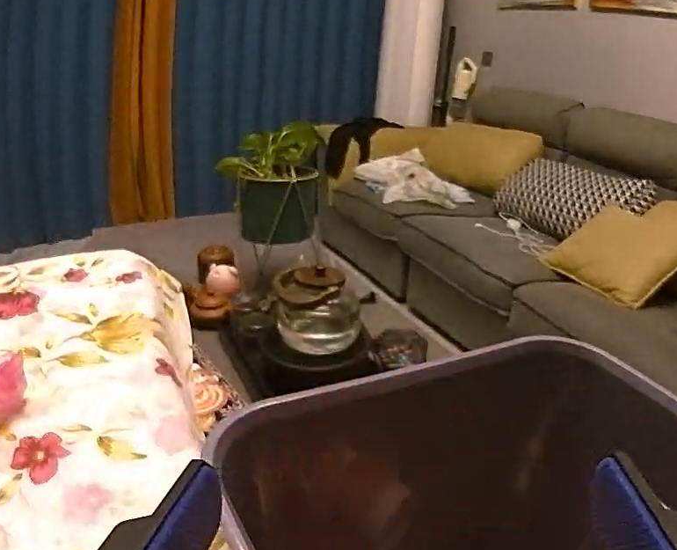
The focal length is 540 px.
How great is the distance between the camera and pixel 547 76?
244.9 cm

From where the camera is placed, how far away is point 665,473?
23.2cm

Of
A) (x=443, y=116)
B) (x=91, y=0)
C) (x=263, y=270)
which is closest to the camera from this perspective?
(x=263, y=270)

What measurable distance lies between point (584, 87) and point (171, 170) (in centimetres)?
218.3

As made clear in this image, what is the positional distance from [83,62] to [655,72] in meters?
2.755

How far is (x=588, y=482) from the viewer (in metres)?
0.274

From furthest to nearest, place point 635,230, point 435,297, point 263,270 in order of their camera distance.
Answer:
point 435,297, point 635,230, point 263,270

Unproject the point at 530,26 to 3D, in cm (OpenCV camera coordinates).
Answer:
(96.2, -133.3, 249.0)

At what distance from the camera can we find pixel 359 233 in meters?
2.308

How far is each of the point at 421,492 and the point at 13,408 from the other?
25.2 cm

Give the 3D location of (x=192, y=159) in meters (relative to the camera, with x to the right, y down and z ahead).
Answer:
(-0.826, -0.653, 2.911)

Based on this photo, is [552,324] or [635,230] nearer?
[552,324]

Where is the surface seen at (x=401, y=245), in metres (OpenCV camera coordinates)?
(0.230, -0.112, 1.976)

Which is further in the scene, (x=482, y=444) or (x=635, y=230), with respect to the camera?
(x=635, y=230)

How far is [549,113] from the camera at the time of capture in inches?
88.52

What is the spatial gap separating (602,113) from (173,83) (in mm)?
2161

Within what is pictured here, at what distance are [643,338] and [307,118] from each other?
2410 millimetres

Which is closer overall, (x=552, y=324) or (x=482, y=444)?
(x=482, y=444)

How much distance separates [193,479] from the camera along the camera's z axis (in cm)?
10.0

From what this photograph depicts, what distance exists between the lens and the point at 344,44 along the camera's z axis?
301.8cm

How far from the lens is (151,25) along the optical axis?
2558 millimetres

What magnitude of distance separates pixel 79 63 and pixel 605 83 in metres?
2.612

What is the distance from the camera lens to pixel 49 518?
0.691 ft
